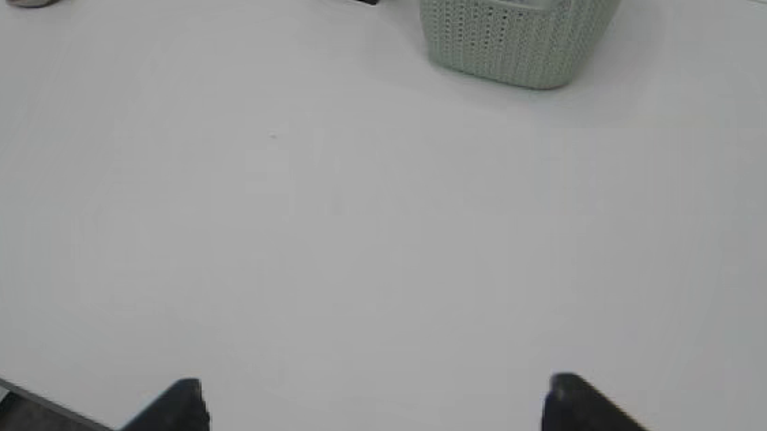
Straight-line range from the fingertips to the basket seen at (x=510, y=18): 41.4cm.
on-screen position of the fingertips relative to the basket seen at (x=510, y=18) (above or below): Below.
